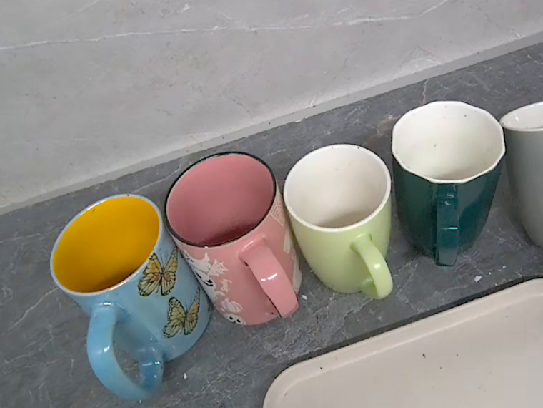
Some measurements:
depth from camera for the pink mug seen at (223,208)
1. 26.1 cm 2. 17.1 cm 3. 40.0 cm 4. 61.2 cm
3
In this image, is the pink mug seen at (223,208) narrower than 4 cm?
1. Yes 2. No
2
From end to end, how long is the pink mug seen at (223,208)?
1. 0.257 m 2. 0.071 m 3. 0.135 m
3
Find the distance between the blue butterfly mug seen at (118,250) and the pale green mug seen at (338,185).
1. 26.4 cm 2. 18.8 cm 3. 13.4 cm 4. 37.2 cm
2
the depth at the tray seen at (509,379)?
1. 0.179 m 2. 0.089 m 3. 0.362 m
3
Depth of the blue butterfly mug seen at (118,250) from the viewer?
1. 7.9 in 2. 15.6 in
2
